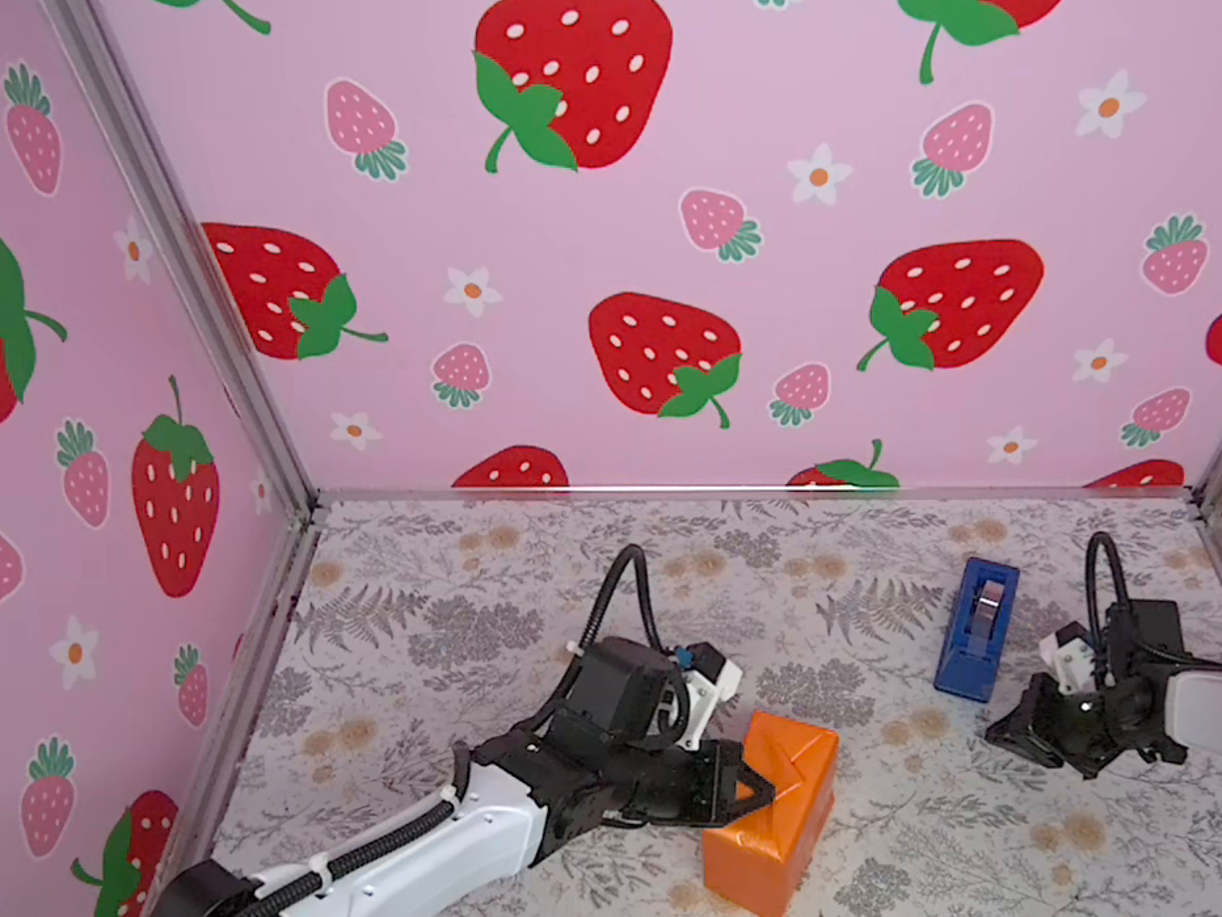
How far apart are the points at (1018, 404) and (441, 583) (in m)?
0.739
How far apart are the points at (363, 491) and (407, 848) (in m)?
0.845
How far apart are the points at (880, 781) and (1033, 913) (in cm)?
18.8
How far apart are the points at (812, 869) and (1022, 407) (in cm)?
62.9
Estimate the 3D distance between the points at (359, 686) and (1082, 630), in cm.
77.1
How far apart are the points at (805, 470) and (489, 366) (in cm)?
41.8
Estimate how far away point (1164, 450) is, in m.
1.231
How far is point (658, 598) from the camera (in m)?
1.144
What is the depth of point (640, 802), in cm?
72.0
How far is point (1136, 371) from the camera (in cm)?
114.5
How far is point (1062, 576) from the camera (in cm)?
116.5
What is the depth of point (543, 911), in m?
0.897
